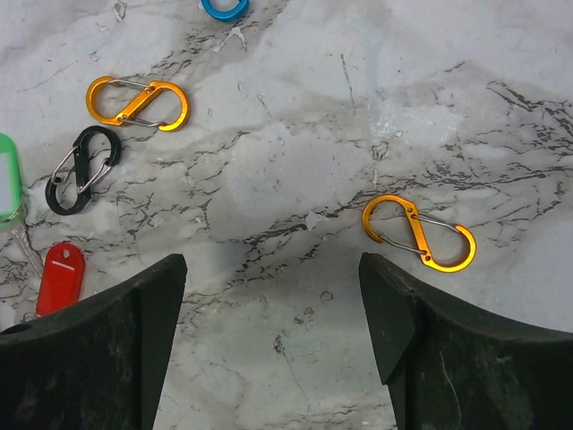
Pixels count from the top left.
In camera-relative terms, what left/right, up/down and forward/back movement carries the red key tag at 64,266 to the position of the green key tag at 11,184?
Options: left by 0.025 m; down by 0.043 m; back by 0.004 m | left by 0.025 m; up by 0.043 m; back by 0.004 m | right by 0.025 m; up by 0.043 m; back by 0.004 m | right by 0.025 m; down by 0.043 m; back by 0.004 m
left by 0.025 m; up by 0.043 m; back by 0.004 m

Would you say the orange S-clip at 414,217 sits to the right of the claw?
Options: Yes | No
Yes

